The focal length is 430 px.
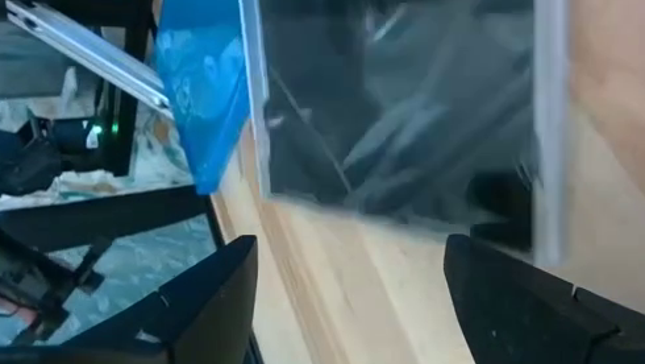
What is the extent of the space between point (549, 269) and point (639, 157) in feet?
0.098

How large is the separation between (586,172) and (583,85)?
0.017 m

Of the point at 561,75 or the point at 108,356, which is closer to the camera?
the point at 108,356

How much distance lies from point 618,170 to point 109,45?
1.170 feet

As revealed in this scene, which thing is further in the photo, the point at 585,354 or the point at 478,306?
the point at 478,306

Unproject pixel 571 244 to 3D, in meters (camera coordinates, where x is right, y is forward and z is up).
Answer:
(0.051, 0.087, -0.013)

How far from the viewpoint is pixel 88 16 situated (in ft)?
1.139

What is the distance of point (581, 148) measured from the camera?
84mm

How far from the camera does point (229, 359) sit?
0.082 meters

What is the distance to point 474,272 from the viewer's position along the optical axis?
8.9 cm

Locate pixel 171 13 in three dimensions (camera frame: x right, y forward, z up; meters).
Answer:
(-0.105, 0.298, 0.117)

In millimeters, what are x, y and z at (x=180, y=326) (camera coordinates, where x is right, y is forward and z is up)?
(-21, 62, -21)

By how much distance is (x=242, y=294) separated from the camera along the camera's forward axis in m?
0.090

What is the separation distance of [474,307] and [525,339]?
1.7 cm

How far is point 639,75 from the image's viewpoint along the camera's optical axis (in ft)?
0.242

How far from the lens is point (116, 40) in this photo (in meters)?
0.362

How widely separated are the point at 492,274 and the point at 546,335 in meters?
0.017

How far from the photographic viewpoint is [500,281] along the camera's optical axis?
8.0 centimetres

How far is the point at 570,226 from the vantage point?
3.43 inches

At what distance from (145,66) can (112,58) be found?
0.95 inches
